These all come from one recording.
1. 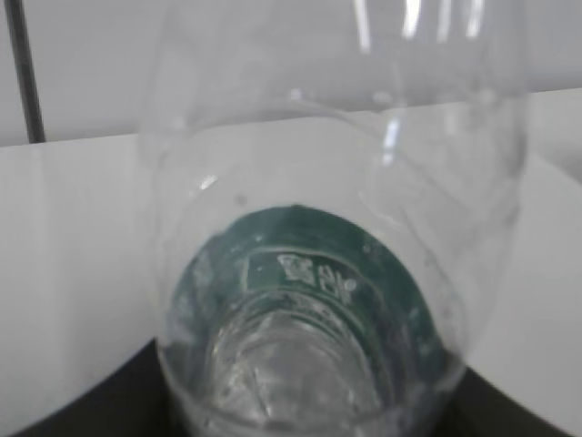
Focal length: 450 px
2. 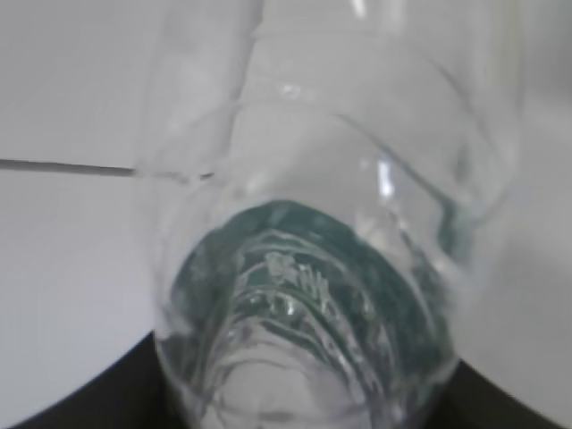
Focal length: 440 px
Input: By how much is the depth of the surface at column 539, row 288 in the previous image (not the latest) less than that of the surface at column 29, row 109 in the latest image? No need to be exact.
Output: 9cm.
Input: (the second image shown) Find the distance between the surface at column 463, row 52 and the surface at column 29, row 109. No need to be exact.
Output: 29cm.
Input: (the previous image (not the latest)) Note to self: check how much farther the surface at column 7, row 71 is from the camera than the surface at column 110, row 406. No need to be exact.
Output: 16cm.
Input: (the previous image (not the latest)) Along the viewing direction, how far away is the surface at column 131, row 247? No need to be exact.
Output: 20cm.
